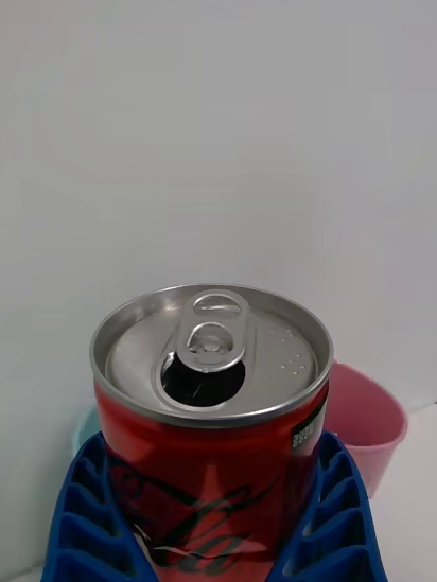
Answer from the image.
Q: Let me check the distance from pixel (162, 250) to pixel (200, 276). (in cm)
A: 5.1
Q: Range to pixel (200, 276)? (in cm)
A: 40.0
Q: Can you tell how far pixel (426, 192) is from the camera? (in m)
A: 0.566
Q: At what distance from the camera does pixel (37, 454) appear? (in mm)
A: 364
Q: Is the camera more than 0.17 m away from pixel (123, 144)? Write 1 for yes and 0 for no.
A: 1
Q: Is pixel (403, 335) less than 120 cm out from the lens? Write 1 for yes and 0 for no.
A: 1
